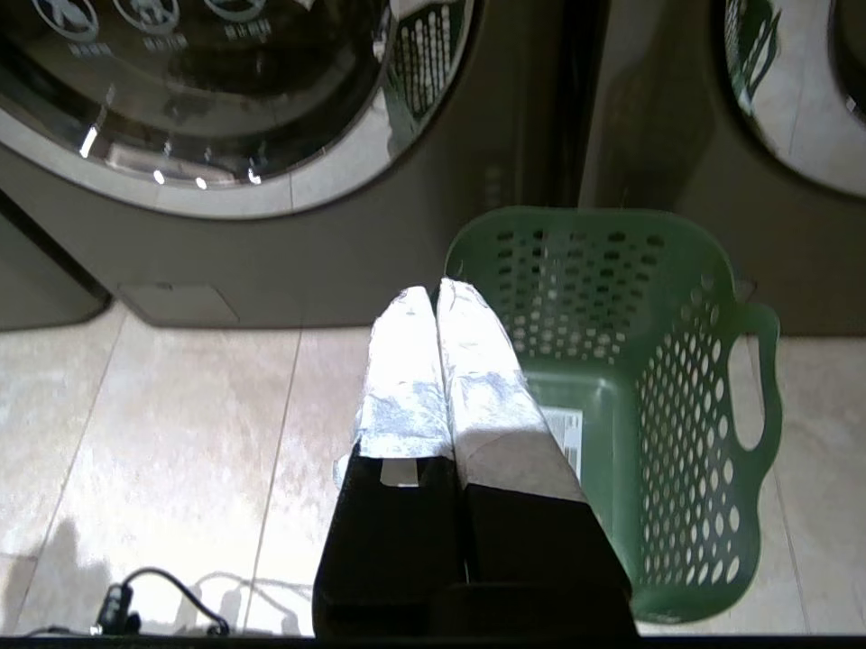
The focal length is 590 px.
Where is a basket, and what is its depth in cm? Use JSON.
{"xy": [603, 285], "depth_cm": 69.5}
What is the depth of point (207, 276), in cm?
82.2
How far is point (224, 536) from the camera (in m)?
0.808
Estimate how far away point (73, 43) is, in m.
0.517
